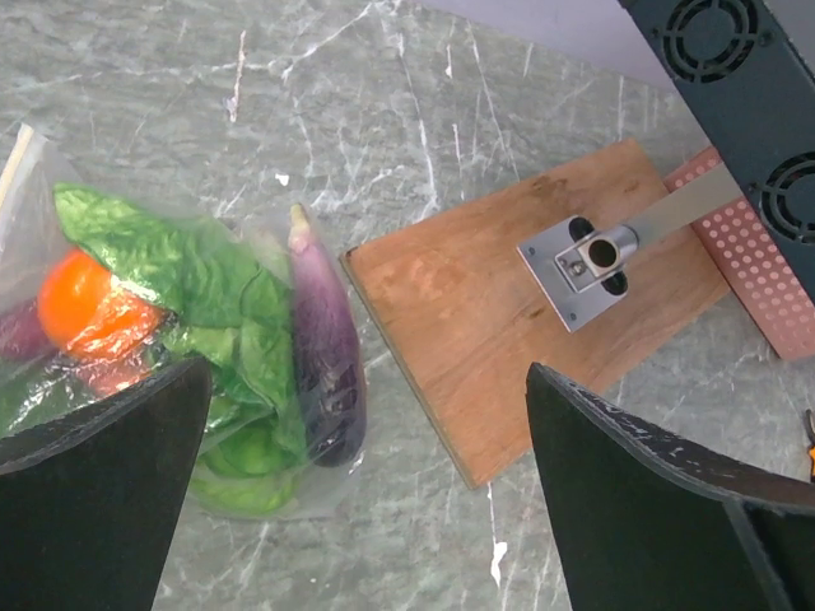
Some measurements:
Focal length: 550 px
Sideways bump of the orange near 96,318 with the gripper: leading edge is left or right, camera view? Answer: left
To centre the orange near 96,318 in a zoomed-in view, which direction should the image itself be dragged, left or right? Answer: right
